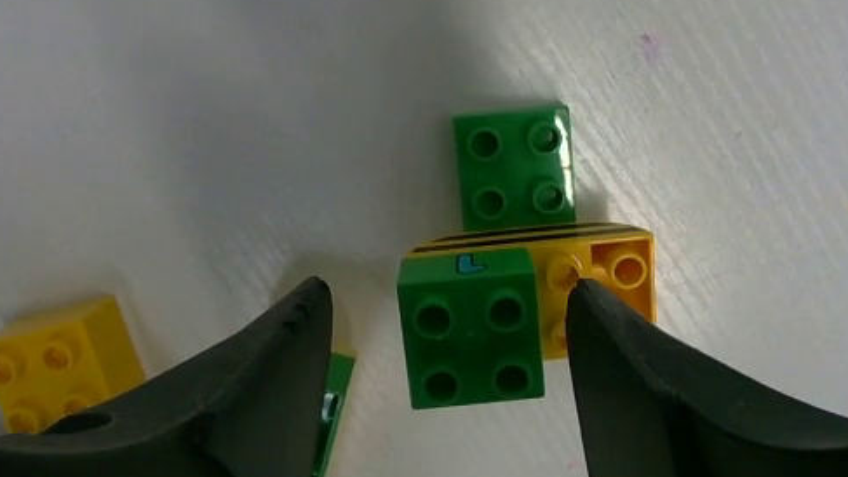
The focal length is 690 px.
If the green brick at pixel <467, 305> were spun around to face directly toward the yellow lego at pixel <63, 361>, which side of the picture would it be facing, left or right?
Left

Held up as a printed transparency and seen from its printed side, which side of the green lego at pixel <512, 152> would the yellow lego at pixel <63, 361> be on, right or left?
Left

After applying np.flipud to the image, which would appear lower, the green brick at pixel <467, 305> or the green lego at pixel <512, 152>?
The green lego

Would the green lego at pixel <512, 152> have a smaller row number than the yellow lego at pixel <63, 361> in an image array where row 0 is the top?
Yes

